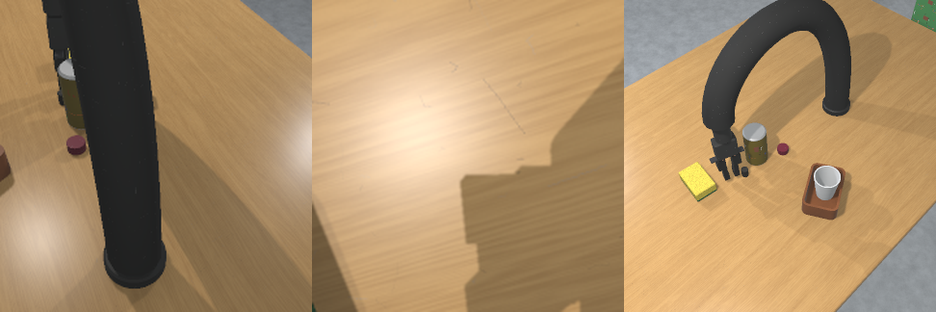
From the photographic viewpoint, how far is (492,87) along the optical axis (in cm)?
12.4

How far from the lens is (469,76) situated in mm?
124

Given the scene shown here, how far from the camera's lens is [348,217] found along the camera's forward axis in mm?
142

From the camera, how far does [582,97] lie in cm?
12.1

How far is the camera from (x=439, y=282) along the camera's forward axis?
145 mm

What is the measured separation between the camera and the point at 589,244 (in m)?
0.13
